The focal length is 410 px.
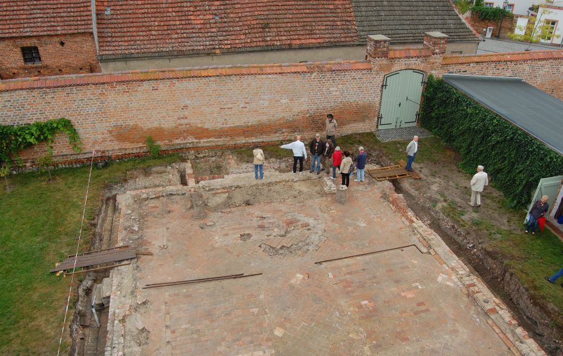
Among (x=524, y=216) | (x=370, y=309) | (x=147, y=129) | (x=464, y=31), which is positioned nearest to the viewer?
(x=370, y=309)

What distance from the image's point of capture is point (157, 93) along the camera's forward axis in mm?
13922

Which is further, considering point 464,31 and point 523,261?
point 464,31

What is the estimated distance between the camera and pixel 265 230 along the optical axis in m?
11.2

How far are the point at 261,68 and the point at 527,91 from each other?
10003 mm

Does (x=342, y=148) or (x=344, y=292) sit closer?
(x=344, y=292)

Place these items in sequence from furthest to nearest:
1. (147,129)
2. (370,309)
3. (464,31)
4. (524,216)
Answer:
(464,31)
(147,129)
(524,216)
(370,309)

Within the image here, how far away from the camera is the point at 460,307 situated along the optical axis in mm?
8969

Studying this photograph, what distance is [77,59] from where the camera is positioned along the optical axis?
57.1 ft

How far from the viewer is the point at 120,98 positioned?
45.0ft

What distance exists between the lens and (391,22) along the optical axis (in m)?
18.0

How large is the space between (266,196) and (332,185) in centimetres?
211

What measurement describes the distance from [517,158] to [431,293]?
18.4ft

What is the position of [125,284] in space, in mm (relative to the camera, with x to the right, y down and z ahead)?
(-3628, 2480, 9430)

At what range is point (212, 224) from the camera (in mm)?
11391

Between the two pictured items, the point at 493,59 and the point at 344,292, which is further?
the point at 493,59

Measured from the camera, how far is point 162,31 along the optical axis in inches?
625

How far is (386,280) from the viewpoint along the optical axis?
31.5ft

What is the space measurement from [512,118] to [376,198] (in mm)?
4950

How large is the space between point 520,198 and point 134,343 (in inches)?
431

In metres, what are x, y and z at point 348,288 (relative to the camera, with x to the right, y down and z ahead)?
(1.56, 2.55, 9.38)

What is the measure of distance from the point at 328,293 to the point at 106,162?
948 centimetres

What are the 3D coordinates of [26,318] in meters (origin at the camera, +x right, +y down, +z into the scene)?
(-5.46, 2.99, 8.67)
